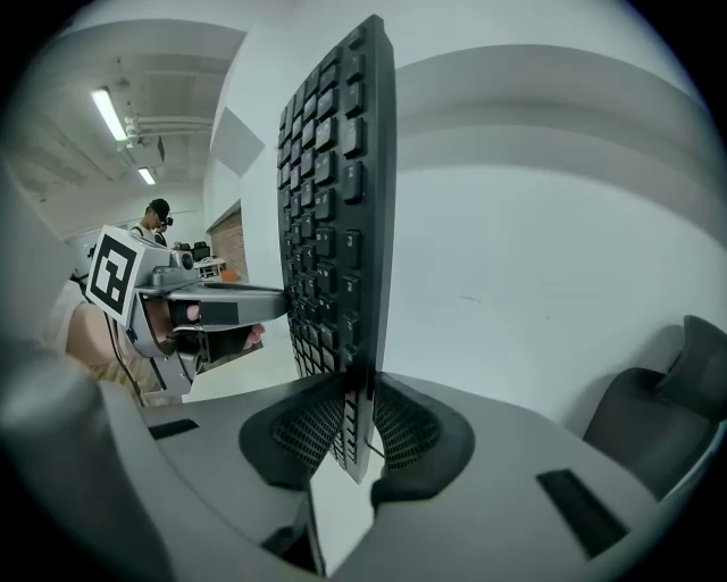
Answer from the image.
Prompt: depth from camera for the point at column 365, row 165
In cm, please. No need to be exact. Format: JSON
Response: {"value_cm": 7}

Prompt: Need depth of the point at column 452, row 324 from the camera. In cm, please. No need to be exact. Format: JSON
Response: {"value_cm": 40}

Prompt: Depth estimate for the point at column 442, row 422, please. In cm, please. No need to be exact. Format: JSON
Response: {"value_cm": 5}

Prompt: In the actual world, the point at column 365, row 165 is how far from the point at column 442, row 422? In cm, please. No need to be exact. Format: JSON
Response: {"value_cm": 11}

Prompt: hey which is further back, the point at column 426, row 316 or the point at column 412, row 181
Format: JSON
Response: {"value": "point at column 426, row 316"}

